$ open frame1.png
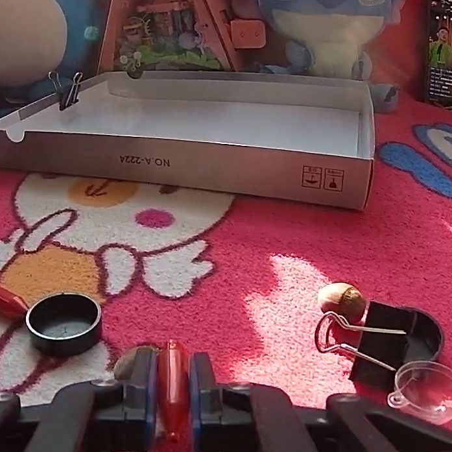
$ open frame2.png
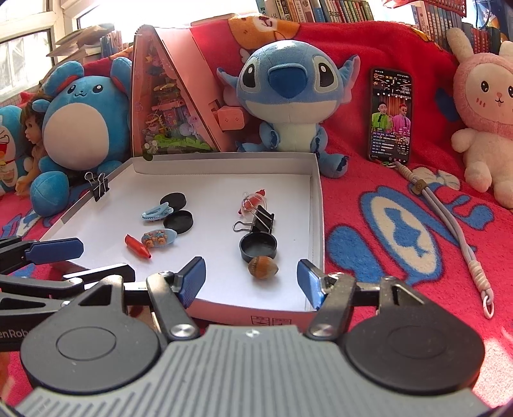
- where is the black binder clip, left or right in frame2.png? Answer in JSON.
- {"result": "left"}
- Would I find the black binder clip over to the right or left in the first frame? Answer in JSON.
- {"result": "right"}
